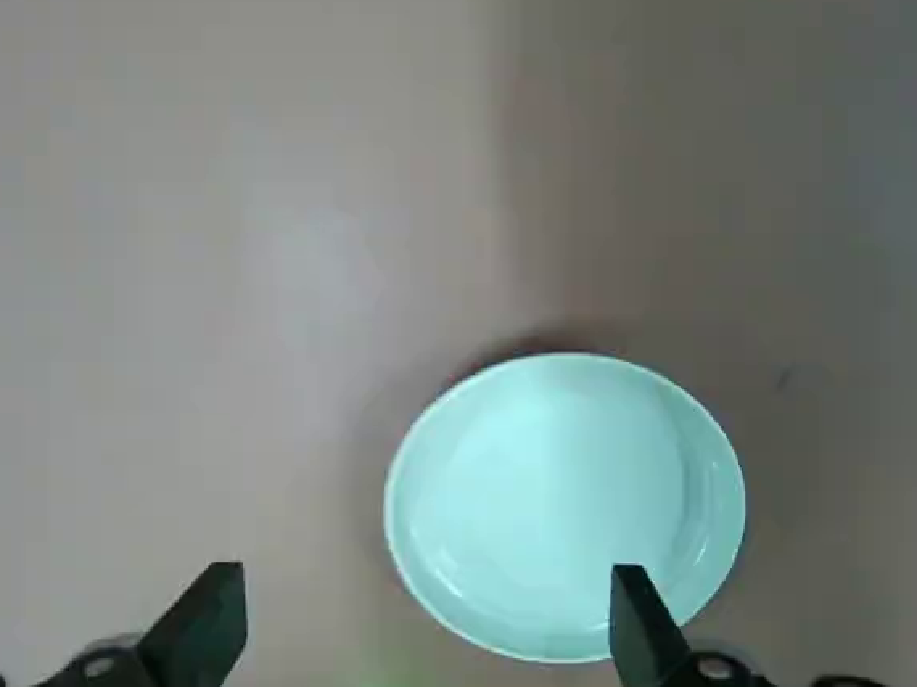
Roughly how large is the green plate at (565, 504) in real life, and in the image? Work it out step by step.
Real span ≈ 19.1 cm
Edges: (383, 509), (745, 509)
Span in the image = 745 - 383 = 362 px
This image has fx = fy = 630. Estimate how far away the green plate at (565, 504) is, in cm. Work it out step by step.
Distance = focal length * real span / span in the image = 630 * 19.1 / 362 = 33.2 cm
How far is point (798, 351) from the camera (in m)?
0.317
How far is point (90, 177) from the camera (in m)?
0.310
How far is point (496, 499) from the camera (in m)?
0.356
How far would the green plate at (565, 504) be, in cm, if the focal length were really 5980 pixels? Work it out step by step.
Distance = focal length * real span / span in the image = 5980 * 19.1 / 362 = 315.5 cm
